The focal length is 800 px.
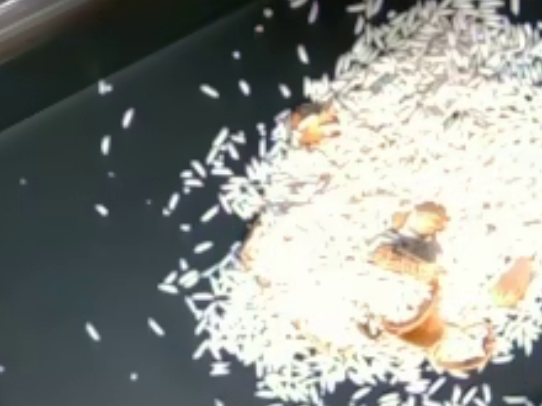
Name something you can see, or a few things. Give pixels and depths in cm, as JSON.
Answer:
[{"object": "black tray", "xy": [1, 323], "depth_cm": 25.5}]

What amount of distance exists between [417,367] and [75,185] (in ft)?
0.397

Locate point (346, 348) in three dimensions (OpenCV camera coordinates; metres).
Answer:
(0.022, 0.045, 0.251)

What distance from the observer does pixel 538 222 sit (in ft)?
0.814

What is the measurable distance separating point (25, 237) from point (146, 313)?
47mm

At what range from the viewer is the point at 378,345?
0.251 m

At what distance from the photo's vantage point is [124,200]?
253 mm

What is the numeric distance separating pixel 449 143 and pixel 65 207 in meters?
0.122

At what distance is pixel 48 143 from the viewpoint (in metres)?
0.253

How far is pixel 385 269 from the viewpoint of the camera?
250 millimetres

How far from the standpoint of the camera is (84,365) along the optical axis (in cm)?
25.5

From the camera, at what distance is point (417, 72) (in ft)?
0.815

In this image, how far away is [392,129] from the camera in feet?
0.817

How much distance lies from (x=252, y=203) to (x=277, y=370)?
0.053m

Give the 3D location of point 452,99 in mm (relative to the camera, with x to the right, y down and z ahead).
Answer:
(54, -31, 248)
